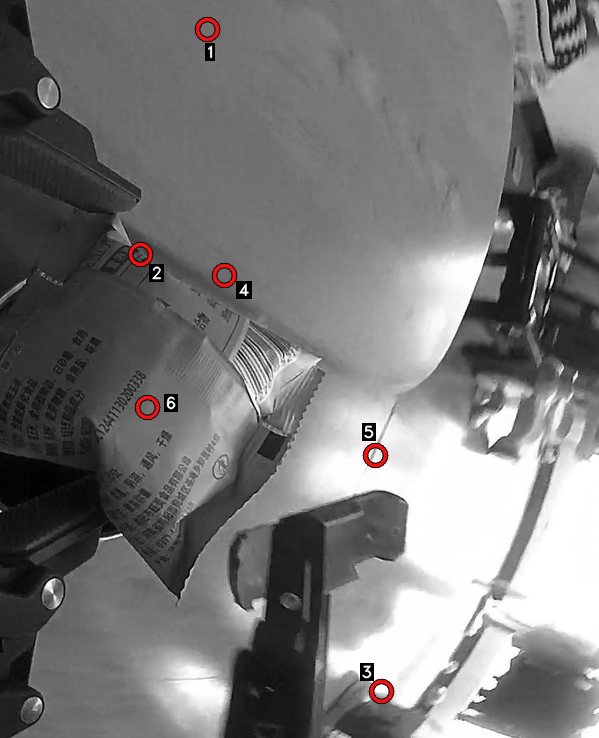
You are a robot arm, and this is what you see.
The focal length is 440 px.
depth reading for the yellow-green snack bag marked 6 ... 0.080 meters
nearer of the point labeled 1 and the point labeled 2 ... the point labeled 2
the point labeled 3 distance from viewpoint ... 1.724 meters
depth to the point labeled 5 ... 1.091 meters
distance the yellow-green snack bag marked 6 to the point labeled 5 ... 1.057 meters
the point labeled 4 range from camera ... 0.169 meters
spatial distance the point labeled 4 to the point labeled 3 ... 2.314 meters
